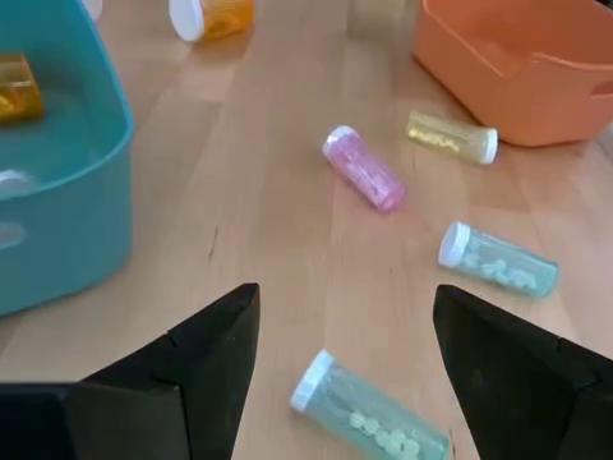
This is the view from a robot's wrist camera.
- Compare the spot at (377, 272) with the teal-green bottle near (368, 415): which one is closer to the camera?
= teal-green bottle near (368, 415)
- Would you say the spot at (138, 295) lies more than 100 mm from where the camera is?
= Yes
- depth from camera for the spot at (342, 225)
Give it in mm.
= 268
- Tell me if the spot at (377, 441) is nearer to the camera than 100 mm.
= No
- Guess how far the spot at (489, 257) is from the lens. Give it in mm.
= 243
